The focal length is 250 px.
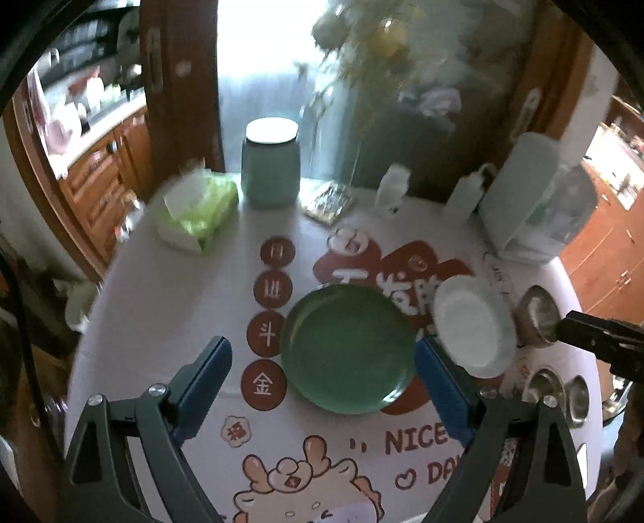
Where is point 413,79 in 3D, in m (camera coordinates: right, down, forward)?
(0.175, -0.364, 0.334)

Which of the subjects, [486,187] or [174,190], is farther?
[486,187]

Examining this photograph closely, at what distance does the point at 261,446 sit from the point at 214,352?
0.212m

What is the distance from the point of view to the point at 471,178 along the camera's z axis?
409 millimetres

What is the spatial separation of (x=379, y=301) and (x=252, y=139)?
0.315 meters

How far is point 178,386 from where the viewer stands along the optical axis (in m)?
0.071

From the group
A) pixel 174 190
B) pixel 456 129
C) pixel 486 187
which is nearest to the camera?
pixel 174 190

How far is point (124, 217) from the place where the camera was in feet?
3.354

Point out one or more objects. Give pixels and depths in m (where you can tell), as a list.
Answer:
- green plate (349, 350): 0.306 m
- green tissue pack (197, 211): 0.340 m
- steel bowl (537, 315)
- teal canister (270, 165): 0.375 m
- white appliance (535, 197)
- foil tray (328, 200): 0.465 m

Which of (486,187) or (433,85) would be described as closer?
(433,85)

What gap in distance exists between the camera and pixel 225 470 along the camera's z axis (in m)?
0.201

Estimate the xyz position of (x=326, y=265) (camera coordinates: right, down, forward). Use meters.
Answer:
(0.010, -0.011, 0.383)

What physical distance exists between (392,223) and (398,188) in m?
0.078

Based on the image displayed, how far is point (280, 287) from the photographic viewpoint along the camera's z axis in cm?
35.1

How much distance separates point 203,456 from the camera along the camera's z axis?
205 millimetres

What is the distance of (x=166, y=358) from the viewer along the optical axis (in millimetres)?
265

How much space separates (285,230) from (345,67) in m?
0.334

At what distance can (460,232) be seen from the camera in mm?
485
